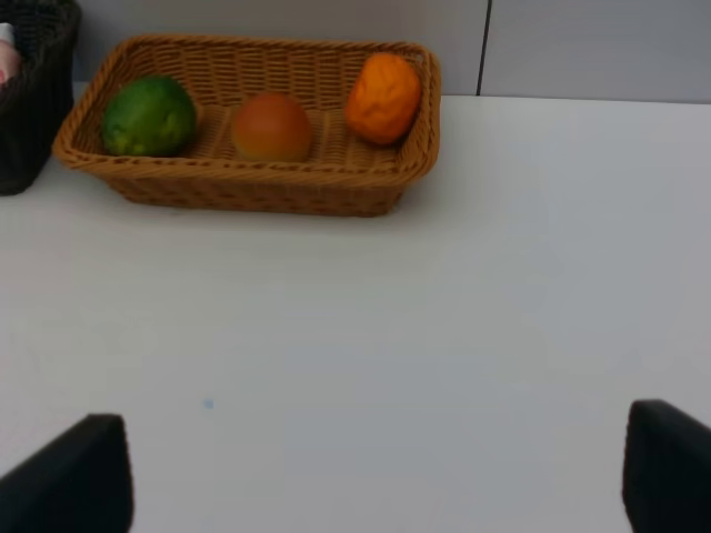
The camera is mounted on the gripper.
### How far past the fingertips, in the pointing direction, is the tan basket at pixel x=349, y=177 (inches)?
15.1

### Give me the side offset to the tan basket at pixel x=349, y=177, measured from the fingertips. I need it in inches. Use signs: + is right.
-0.3

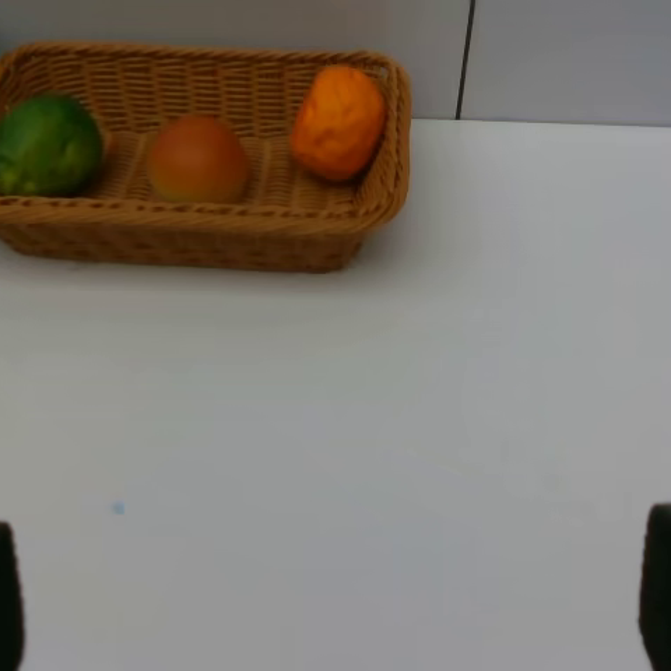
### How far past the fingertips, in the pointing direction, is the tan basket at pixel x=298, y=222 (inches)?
15.1

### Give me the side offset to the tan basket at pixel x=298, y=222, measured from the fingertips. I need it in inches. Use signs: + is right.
-0.2

